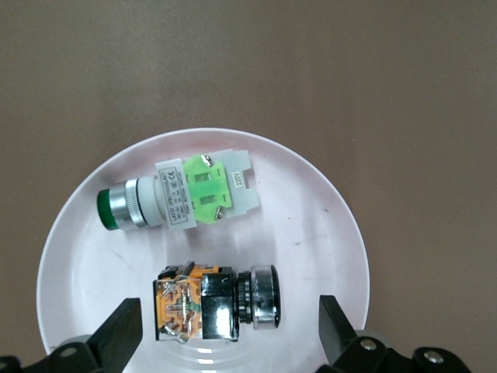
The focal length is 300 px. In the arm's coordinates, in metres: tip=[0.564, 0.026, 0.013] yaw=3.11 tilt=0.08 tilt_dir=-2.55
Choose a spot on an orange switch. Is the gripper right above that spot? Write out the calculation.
Orange switch: pixel (209, 303)
Where the gripper would land: (232, 303)
Gap right in the picture ≈ -0.012 m
Gap up in the picture ≈ 0.003 m
Picture right, in the arm's axes = (cos(yaw), sin(yaw)) = (cos(3.11), sin(3.11)) = (-1.000, 0.032)
Picture up, in the arm's axes = (-sin(yaw), cos(yaw)) = (-0.032, -1.000)
Move = gap right · picture right + gap up · picture up = -0.012 · (-1.000, 0.032) + 0.003 · (-0.032, -1.000) = (0.012, -0.003) m
Target = tip + move = (0.564, 0.026) + (0.012, -0.003) = (0.576, 0.023) m
Length of the move = √(0.012² + (-0.003)²) = 0.012 m
Lined up (within 0.02 m)? 0.012 < 0.02, so yes
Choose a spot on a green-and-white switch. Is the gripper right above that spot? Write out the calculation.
Green-and-white switch: pixel (182, 198)
Where the gripper would land: (232, 303)
Gap right in the picture ≈ -0.024 m
Gap up in the picture ≈ 0.058 m
Picture right, in the arm's axes = (cos(yaw), sin(yaw)) = (cos(3.11), sin(3.11)) = (-1.000, 0.032)
Picture up, in the arm's axes = (-sin(yaw), cos(yaw)) = (-0.032, -1.000)
Move = gap right · picture right + gap up · picture up = -0.024 · (-1.000, 0.032) + 0.058 · (-0.032, -1.000) = (0.022, -0.059) m
Target = tip + move = (0.564, 0.026) + (0.022, -0.059) = (0.586, -0.033) m
Length of the move = √(0.022² + (-0.059)²) = 0.063 m
Lined up (within 0.02 m)? 0.063 ≥ 0.02, so no
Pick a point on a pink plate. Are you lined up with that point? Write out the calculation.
Pink plate: pixel (333, 224)
Where the gripper would land: (232, 303)
Gap right in the picture ≈ 0.063 m
Gap up in the picture ≈ 0.039 m
Picture right, in the arm's axes = (cos(yaw), sin(yaw)) = (cos(3.11), sin(3.11)) = (-1.000, 0.032)
Picture up, in the arm's axes = (-sin(yaw), cos(yaw)) = (-0.032, -1.000)
Move = gap right · picture right + gap up · picture up = 0.063 · (-1.000, 0.032) + 0.039 · (-0.032, -1.000) = (-0.064, -0.037) m
Target = tip + move = (0.564, 0.026) + (-0.064, -0.037) = (0.500, -0.011) m
Length of the move = √((-0.064)² + (-0.037)²) = 0.074 m
Lined up (within 0.02 m)? 0.074 ≥ 0.02, so no
